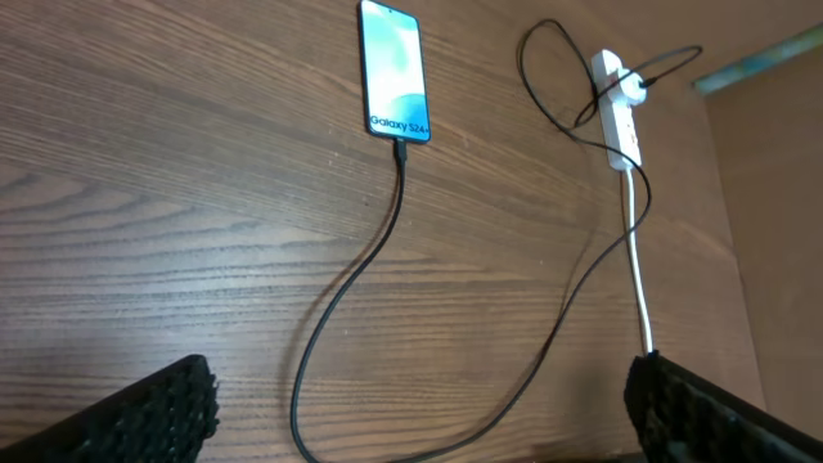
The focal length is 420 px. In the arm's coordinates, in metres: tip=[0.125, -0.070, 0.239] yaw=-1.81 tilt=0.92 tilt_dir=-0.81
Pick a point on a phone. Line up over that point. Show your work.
Phone: at (390, 27)
Where the gripper would land: (204, 357)
Gap right in the image ≈ 0.137 m
Gap up in the image ≈ 0.346 m
Image right, in the arm's axes = (cos(yaw), sin(yaw)) = (cos(-1.81), sin(-1.81)) = (-0.237, -0.972)
Image up, in the arm's axes = (-sin(yaw), cos(yaw)) = (0.972, -0.237)
Move = gap right · image right + gap up · image up = 0.137 · (-0.237, -0.972) + 0.346 · (0.972, -0.237) = (0.304, -0.215) m
New position = tip + move = (0.125, -0.070) + (0.304, -0.215) = (0.429, -0.285) m
Distance to move = √(0.304² + (-0.215)²) = 0.372 m
Lined up to begin with (within 0.02 m)? 0.372 ≥ 0.02, so no
